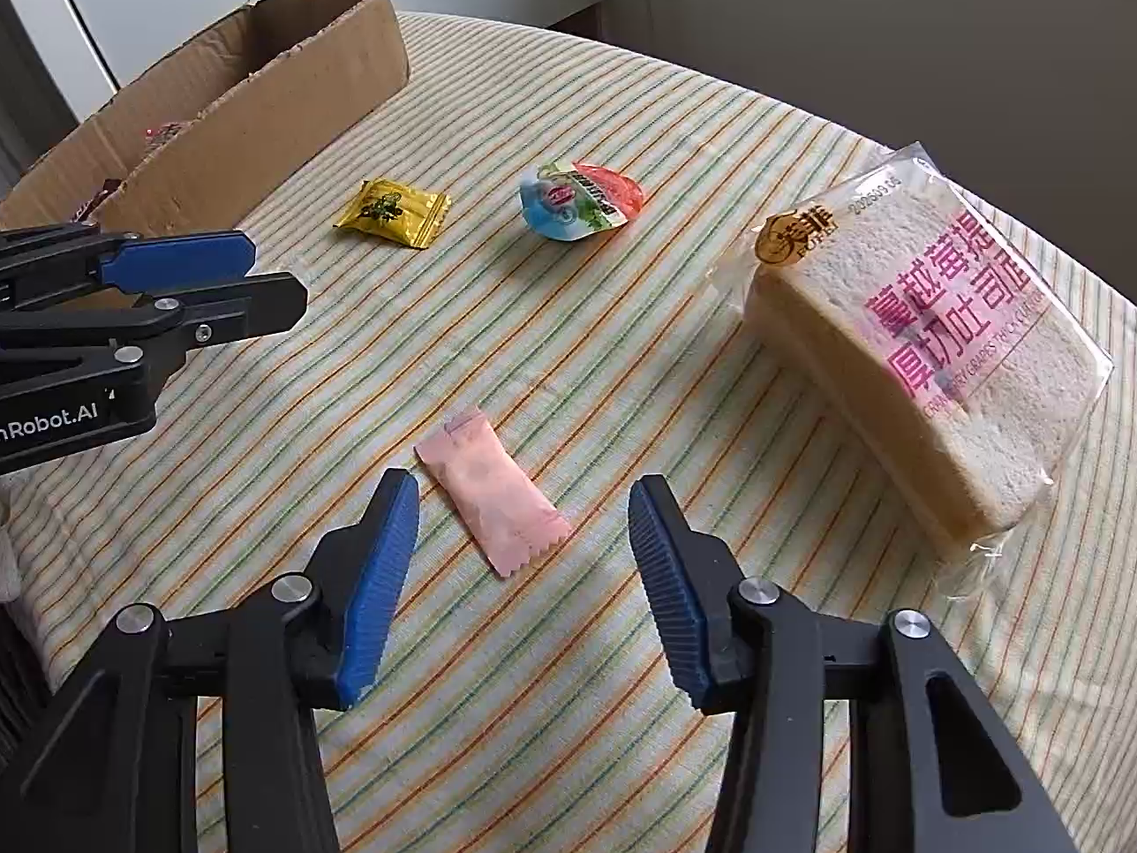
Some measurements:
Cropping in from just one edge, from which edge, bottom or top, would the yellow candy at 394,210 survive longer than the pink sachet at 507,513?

Bottom.

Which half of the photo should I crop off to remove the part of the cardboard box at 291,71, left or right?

Left.

